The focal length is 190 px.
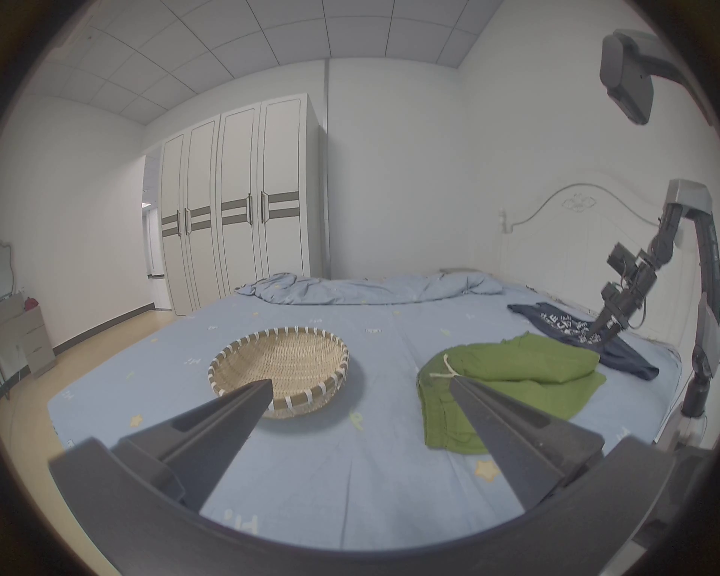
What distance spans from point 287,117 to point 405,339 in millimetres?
1697

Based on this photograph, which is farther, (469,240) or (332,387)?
(469,240)

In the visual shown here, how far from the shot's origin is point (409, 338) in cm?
57.3

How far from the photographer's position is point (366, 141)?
1.63 meters

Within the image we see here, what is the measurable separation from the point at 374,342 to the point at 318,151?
71.39 inches

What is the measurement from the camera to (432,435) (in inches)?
8.91

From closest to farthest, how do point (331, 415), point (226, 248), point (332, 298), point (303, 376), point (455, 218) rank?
point (331, 415), point (303, 376), point (332, 298), point (226, 248), point (455, 218)

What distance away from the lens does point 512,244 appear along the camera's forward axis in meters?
1.20

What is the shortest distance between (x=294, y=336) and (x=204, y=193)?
162.9 centimetres

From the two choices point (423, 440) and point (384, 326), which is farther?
point (384, 326)

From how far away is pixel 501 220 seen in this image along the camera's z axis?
4.271 feet

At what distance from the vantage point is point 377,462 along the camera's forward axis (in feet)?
0.70

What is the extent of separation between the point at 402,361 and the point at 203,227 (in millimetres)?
1787

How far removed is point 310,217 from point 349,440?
57.38 inches

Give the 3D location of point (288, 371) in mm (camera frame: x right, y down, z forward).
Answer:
(-165, 190, 407)

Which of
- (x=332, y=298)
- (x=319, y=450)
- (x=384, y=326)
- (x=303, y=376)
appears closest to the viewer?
(x=319, y=450)

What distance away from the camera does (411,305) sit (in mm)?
870

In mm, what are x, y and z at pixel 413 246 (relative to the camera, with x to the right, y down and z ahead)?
(525, -422, 1879)

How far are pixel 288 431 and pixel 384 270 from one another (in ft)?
5.78

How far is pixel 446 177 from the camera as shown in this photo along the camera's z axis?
171.1cm

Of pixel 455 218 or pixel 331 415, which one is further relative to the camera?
pixel 455 218

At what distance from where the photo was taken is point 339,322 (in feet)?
2.29

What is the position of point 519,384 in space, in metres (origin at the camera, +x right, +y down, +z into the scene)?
(0.308, 0.186, 0.287)
